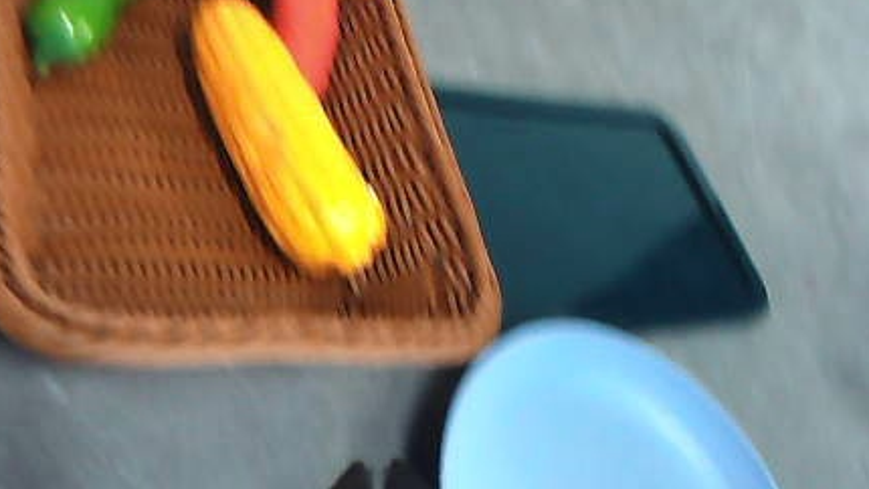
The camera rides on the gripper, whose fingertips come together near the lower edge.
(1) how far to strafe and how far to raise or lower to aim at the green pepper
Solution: Translate 12.2 cm left and 3.6 cm up.
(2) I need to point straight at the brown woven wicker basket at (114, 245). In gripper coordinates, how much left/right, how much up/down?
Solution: Shift 10.3 cm left and 4.6 cm down.
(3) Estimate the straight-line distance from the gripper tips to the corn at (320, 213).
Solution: I'd put it at 24.3 cm.
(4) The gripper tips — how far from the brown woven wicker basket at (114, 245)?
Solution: Around 25.5 cm to the brown woven wicker basket.
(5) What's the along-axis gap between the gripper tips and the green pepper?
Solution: Estimated 27.1 cm.
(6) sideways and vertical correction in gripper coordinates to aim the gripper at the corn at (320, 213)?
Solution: It's 2.4 cm left and 3.6 cm down in the gripper's frame.
